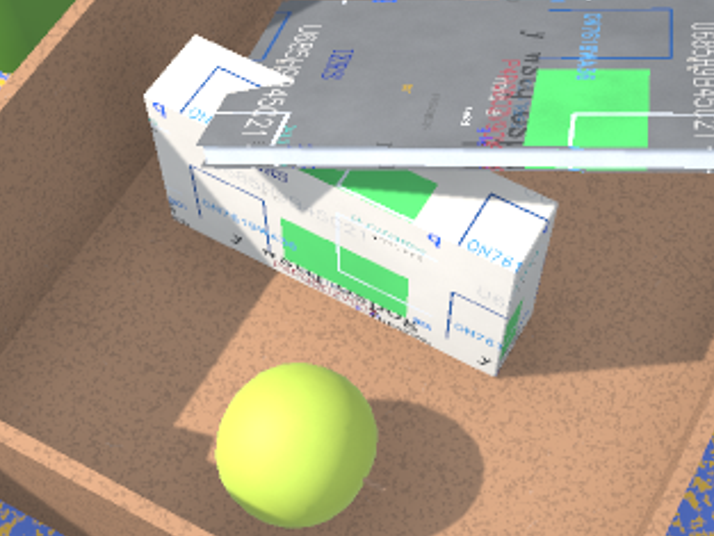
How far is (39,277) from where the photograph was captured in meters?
0.580

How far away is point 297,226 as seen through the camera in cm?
55.0

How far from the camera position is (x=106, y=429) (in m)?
0.559

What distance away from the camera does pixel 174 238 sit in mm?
606

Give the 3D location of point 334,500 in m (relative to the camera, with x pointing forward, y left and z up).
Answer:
(0.494, 0.009, -0.092)

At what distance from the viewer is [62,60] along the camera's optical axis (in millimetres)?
523

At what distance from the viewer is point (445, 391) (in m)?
0.563

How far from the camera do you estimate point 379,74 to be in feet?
1.752

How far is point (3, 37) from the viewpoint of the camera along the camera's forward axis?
63.3 cm

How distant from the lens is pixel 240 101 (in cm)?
52.6
